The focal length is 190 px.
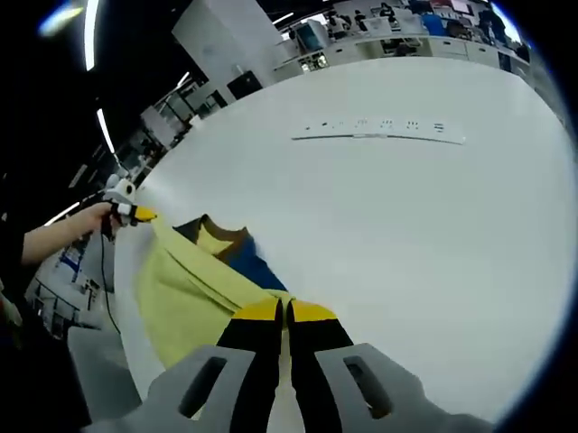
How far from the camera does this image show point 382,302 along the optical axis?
0.122 metres

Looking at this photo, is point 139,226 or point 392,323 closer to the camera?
point 392,323

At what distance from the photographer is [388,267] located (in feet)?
0.446

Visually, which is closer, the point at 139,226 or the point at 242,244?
the point at 242,244

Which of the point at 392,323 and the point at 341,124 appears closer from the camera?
the point at 392,323

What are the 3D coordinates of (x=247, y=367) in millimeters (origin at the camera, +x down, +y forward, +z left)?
(50, 49, 13)

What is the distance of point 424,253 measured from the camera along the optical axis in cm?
12.5

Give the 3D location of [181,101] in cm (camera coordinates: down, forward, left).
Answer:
(-344.4, 431.3, 305.5)

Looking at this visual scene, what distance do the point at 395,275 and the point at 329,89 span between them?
0.506 metres

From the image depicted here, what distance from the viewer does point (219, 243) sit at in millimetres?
249

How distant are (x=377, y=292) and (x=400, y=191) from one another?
4.11 inches

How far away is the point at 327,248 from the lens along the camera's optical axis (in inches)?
6.93

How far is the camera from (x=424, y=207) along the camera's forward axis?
0.476 ft

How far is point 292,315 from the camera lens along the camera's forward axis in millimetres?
95

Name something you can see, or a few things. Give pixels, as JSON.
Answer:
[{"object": "garment", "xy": [186, 294]}]

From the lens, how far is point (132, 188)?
367mm

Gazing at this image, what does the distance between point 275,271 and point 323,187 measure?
11.3cm

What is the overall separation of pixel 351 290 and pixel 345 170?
0.483ft
